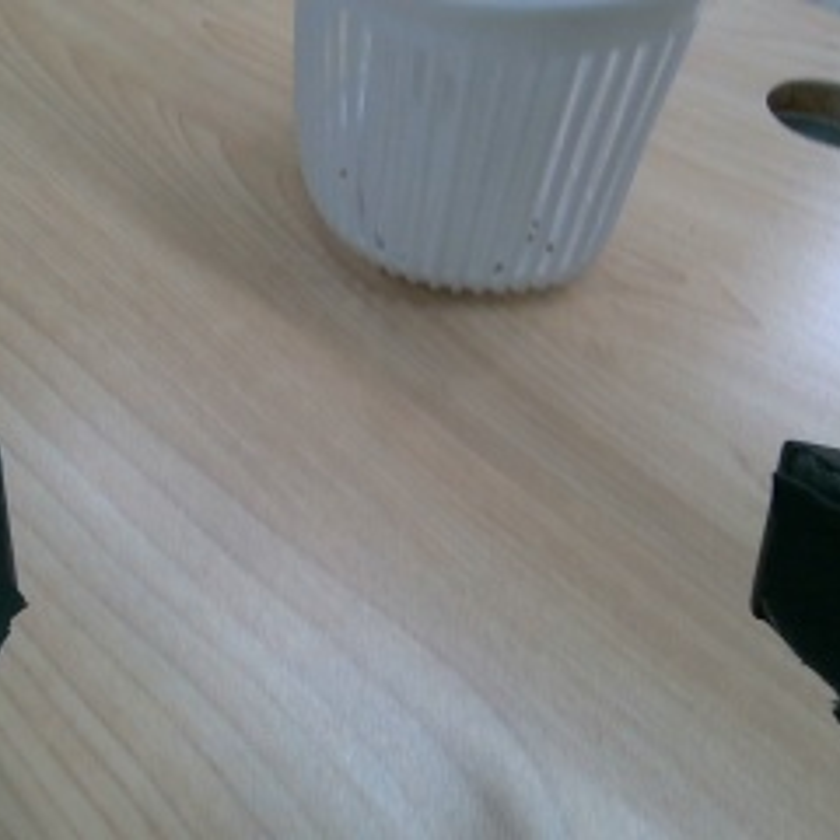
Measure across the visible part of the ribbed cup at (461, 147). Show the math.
Physical size ~ 9.3 cm
Opposite edges: (302, 147), (642, 147)
Size in pixels = 642 - 302 = 340 px
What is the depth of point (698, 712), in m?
0.162
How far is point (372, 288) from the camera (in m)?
0.235
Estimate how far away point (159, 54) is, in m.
0.315
